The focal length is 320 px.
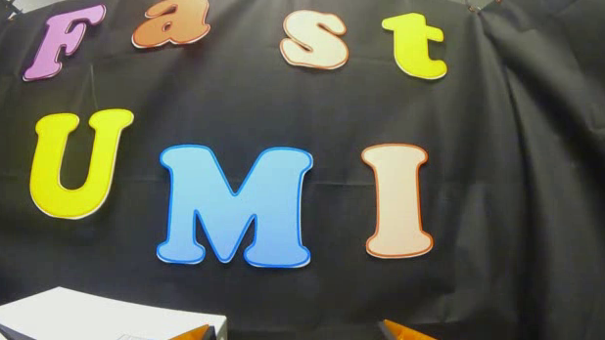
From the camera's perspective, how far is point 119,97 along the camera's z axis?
2.192 ft

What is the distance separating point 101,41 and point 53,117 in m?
0.282

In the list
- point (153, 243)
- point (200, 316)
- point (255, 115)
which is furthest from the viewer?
point (255, 115)

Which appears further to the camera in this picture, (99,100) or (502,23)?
(502,23)

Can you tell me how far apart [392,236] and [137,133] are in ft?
2.124

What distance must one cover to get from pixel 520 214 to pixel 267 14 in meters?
0.910

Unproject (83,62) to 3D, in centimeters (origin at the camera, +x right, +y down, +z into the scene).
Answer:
(-60.3, -36.5, 67.1)

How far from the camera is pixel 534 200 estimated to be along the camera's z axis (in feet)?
2.090

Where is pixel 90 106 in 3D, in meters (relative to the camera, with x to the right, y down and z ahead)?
(-0.533, -0.197, 0.650)

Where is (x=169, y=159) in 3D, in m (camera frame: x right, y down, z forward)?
(-0.294, -0.031, 0.653)

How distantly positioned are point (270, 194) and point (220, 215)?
0.118m

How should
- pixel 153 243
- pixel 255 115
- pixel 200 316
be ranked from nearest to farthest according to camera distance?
pixel 200 316
pixel 153 243
pixel 255 115

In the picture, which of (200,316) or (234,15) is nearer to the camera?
(200,316)

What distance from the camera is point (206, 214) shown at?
25.04 inches

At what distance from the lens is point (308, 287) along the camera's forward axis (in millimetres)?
624

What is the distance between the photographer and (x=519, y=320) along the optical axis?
577mm

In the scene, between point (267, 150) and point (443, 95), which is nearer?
point (267, 150)

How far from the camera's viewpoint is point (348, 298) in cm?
62.6

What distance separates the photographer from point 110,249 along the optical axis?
1.935 ft

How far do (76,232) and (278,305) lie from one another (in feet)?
1.680

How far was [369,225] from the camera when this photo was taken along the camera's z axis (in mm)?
673

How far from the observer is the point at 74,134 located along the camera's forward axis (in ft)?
2.064

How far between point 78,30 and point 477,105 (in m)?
1.204
